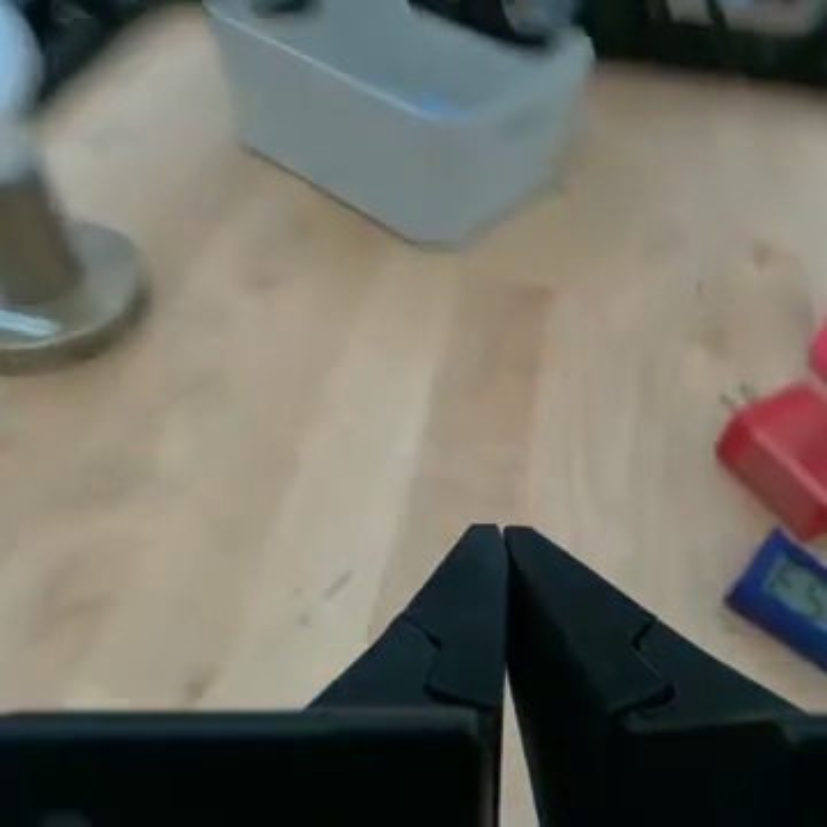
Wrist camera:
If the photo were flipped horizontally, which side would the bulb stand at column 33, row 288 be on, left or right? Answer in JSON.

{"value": "right"}

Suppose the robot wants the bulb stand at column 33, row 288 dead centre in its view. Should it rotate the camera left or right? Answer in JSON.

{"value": "left"}

